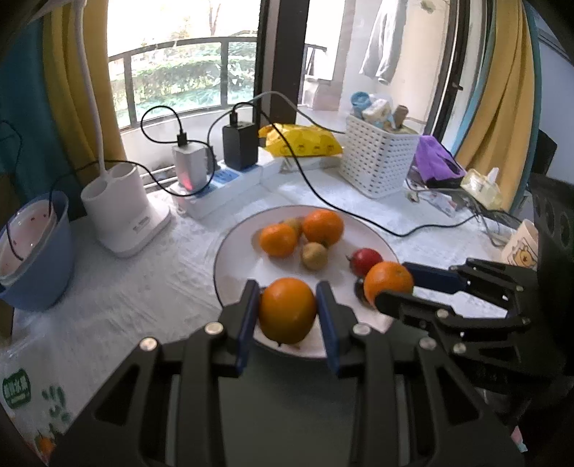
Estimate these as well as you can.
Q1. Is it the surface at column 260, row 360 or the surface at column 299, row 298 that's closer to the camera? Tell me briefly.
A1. That's the surface at column 299, row 298.

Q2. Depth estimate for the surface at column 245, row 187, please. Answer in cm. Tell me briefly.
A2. Looks like 32.2 cm.

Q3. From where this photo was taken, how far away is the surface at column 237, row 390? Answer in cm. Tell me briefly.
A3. 13.5 cm or so.

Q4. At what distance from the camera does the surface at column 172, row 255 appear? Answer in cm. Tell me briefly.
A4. About 22.6 cm.

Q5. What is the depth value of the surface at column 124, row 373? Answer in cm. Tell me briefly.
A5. It's about 4.8 cm away.

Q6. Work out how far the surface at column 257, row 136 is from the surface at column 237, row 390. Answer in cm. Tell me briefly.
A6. 30.9 cm or so.

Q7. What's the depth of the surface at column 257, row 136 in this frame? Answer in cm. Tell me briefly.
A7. 30.2 cm from the camera.

